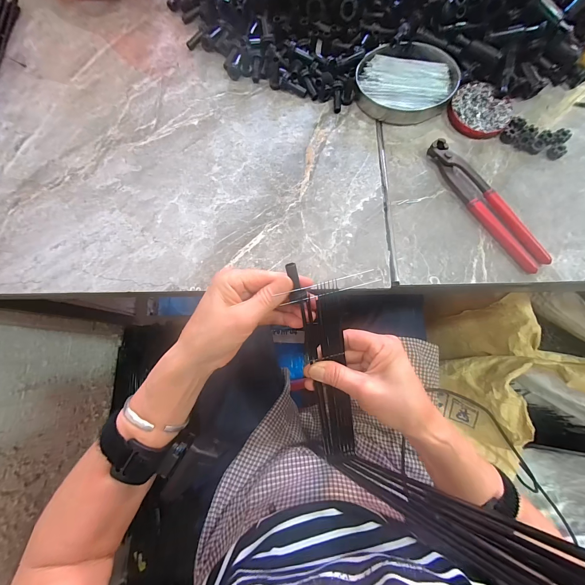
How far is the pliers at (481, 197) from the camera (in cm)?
34.4
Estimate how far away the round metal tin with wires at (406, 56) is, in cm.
38.0
